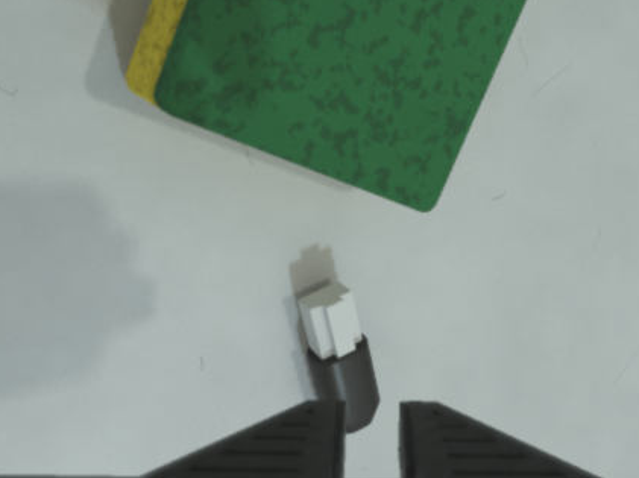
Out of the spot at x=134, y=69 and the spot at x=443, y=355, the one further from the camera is the spot at x=443, y=355.
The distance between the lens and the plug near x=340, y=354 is 8 inches.
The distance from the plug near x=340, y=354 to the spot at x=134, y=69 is 3 inches.
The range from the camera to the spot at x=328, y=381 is 8 inches.
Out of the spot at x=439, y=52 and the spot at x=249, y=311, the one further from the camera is the spot at x=249, y=311.
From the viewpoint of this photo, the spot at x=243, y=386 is 8 inches away.
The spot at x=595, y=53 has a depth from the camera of 8 inches.
